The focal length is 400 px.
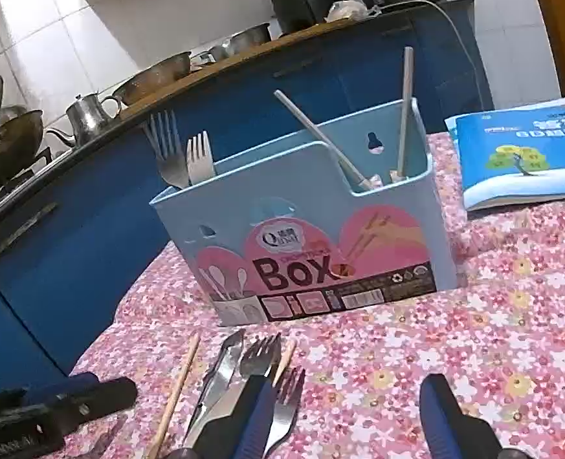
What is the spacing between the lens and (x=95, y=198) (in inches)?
25.14

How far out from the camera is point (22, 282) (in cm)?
57.1

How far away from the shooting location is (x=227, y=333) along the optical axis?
292 mm

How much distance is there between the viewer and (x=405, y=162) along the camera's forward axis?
0.25 m

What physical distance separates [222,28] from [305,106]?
0.63 metres

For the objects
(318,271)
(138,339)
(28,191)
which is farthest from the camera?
(28,191)

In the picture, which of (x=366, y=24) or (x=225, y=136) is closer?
(x=225, y=136)

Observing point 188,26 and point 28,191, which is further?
point 188,26

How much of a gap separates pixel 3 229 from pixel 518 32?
1570mm

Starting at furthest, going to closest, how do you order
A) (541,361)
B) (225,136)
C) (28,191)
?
1. (225,136)
2. (28,191)
3. (541,361)

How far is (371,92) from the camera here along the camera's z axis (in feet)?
3.20

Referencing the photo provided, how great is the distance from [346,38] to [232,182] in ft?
2.73

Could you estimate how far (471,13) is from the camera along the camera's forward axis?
1214 millimetres

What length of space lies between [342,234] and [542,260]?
13.6 centimetres

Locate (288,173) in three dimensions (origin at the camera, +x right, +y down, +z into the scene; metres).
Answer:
(0.003, -0.031, 0.221)

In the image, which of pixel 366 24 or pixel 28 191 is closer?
pixel 28 191

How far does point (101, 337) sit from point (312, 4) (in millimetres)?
1067

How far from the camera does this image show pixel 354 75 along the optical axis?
3.074 feet

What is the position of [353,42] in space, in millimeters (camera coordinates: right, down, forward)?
(163, -481, 925)

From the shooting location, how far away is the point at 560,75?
104.6 cm

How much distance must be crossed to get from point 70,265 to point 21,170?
34.8 centimetres

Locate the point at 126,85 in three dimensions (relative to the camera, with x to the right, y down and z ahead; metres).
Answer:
(-0.376, -0.348, 0.853)

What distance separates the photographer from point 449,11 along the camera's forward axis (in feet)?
3.77
